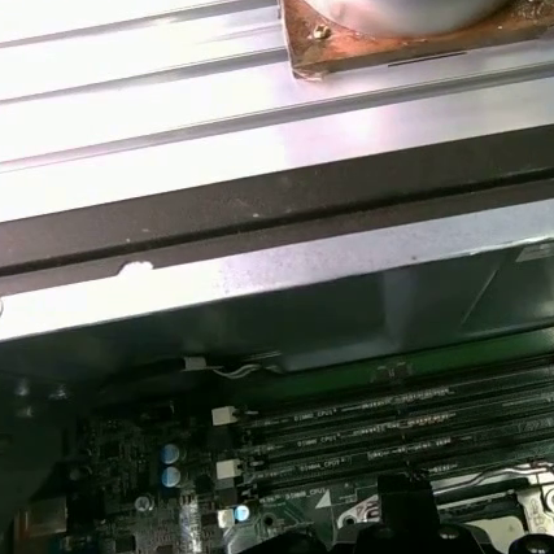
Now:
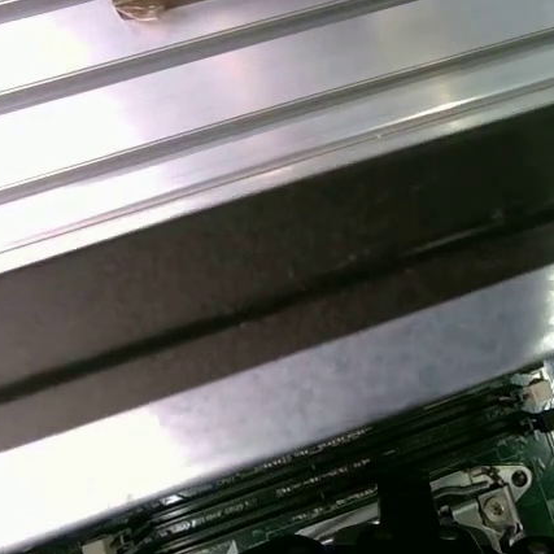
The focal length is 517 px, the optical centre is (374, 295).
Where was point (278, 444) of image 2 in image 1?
[484, 245]
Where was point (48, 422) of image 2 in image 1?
[381, 221]
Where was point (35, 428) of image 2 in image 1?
[375, 223]
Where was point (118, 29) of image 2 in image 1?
[290, 85]
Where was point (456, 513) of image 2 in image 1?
[520, 497]
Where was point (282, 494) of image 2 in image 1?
[372, 458]
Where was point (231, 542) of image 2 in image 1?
[326, 491]
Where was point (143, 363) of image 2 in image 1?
[425, 202]
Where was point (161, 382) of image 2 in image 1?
[433, 211]
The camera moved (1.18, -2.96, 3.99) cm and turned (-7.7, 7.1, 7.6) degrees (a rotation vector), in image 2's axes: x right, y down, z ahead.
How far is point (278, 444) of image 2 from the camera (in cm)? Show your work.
Match in image 1: (484, 245)
Lens distortion: small
Corrected for the turn = (484, 245) rotated by (7.7, -7.1, -7.6) degrees = (408, 165)
Disparity in y = 165 - 444 = -279 px
Pixels from centre = 165 - 295 = -130 px
Depth = (focal length · move down - pixels from centre · move ahead) / disparity = (517 · (-2.96) - (-130) · 3.99) / (-279) = (-1530.32 - (-518.7)) / (-279) = -1011.62 / (-279) = 3.6 cm
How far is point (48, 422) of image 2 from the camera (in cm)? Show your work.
Match in image 1: (381, 221)
Lens distortion: small
Corrected for the turn = (381, 221) rotated by (7.7, -7.1, -7.6) degrees = (301, 152)
Disparity in y = 152 - 422 = -270 px
Pixels from centre = 152 - 295 = -143 px
Depth = (focal length · move down - pixels from centre · move ahead) / disparity = (517 · (-2.96) - (-143) · 3.99) / (-270) = (-1530.32 - (-570.57)) / (-270) = -959.75 / (-270) = 3.6 cm
